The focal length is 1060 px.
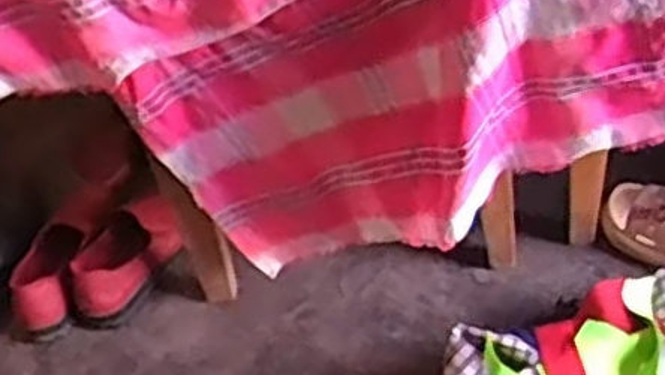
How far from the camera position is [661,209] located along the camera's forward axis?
1.216 meters

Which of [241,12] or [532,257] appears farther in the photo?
[532,257]

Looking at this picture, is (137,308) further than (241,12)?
Yes

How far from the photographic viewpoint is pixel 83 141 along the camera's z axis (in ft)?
4.915

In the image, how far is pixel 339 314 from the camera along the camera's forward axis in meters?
1.265

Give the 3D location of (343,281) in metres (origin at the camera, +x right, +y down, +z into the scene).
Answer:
(0.014, 0.114, 1.298)

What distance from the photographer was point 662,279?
114.7cm

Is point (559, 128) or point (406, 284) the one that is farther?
point (406, 284)

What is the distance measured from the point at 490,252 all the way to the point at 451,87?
14.01 inches

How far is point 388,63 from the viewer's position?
1.054m

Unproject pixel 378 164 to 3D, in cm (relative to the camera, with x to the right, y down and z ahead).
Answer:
(4.8, -2.4, 109.7)

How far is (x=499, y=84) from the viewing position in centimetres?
97.1

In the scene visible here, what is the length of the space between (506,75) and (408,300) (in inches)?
15.48

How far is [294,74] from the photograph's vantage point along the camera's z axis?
1.074m

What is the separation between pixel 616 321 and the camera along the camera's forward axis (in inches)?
43.31

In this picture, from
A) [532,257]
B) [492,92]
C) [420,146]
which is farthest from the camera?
[532,257]

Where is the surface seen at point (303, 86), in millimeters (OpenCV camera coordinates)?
(-27, -101, 1083)

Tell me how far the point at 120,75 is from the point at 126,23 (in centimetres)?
6.4

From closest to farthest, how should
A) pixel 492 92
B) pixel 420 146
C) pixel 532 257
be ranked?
pixel 492 92 < pixel 420 146 < pixel 532 257

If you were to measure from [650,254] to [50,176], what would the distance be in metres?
0.823

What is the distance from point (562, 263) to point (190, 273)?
1.460ft

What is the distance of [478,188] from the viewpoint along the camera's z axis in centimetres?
105.5

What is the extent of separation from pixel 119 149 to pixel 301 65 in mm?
506
